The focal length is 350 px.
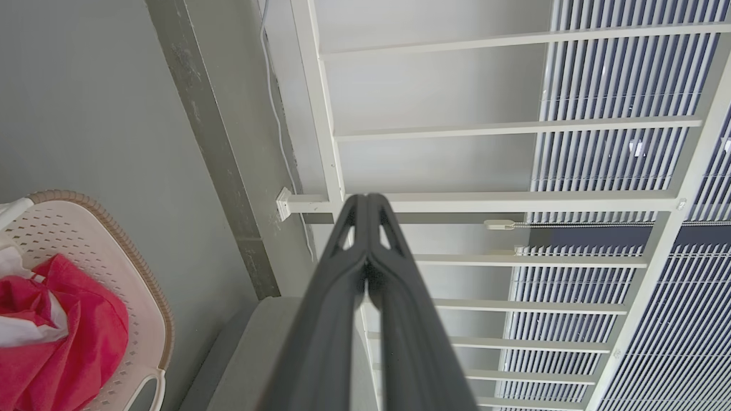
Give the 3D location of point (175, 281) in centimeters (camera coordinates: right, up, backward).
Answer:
(-36.8, -14.7, -67.4)

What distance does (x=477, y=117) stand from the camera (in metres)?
1.03

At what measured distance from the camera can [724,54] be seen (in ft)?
2.13

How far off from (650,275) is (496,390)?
28.96 inches

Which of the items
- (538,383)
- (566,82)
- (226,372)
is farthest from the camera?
(538,383)

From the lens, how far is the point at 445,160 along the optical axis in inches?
43.25

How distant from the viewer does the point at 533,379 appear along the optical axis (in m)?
1.28

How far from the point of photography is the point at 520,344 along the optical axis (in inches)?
47.82

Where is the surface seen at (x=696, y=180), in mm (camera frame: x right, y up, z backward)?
(737, 56, -777)

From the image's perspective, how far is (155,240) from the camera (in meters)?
0.62

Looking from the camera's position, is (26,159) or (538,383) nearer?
(26,159)

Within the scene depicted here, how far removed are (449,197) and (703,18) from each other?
64.0 cm

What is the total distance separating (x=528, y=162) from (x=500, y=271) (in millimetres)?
377

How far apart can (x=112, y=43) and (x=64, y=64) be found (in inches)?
3.89

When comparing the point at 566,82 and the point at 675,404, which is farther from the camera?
the point at 675,404

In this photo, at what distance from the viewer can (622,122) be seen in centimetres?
78.2

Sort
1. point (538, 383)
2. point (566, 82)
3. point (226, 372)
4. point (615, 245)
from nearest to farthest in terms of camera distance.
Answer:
point (226, 372) < point (566, 82) < point (615, 245) < point (538, 383)

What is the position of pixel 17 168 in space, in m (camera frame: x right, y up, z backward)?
(-0.425, 0.044, -0.397)

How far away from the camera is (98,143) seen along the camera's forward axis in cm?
50.4

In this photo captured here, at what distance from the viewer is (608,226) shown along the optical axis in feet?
3.50

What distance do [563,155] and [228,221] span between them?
0.87 metres

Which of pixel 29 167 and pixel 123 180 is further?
pixel 123 180

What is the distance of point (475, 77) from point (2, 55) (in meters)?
0.96
